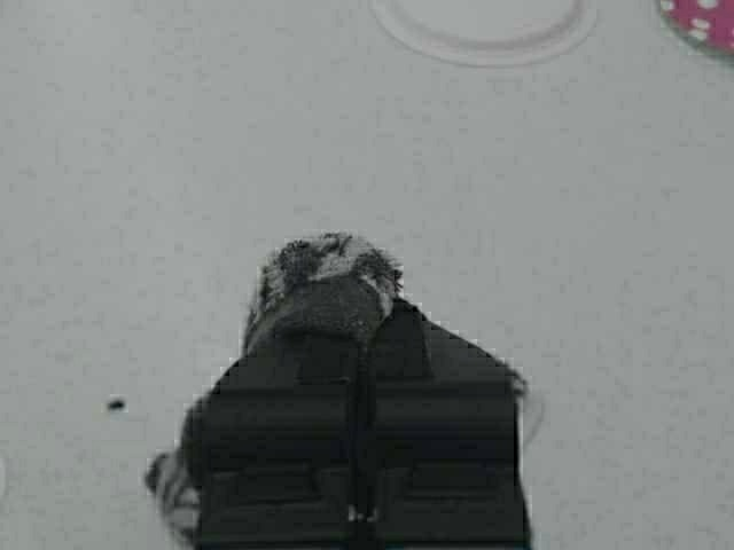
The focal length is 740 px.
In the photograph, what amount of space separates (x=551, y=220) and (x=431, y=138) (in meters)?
0.121

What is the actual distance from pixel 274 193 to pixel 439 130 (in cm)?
14.5

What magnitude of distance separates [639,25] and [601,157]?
0.630 ft

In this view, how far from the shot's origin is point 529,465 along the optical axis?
42.1 centimetres

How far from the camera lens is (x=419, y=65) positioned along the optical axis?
64.6 centimetres

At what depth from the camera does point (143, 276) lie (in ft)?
1.644

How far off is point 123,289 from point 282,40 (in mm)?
291

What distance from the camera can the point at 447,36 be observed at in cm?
67.3

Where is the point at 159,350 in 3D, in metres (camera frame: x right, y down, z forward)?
(-0.148, 0.057, 0.466)

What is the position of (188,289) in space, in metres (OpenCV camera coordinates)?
(-0.137, 0.019, 0.495)

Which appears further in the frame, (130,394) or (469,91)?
(469,91)

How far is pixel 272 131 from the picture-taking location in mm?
592

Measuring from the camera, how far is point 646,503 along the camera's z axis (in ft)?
1.340

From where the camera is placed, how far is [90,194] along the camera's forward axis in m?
0.547

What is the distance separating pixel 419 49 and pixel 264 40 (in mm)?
141

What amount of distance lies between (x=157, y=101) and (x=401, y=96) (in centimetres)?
20.4

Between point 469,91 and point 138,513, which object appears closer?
point 138,513

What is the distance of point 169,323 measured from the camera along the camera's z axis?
0.478 m

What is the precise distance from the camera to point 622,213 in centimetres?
54.1

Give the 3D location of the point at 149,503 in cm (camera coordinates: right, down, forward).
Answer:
(-13.4, 13.5, 40.6)

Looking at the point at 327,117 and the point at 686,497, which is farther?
the point at 327,117
